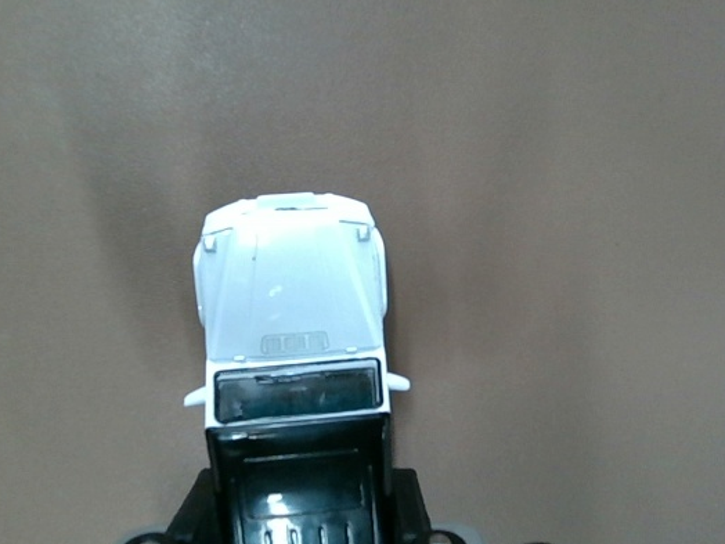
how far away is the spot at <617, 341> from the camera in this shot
7.4 in.

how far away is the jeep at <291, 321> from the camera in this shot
5.3 in.

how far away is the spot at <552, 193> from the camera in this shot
7.0 in.

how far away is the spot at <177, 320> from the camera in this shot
6.7 in.

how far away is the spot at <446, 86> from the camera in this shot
6.6 in.

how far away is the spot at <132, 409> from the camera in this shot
6.7 in.

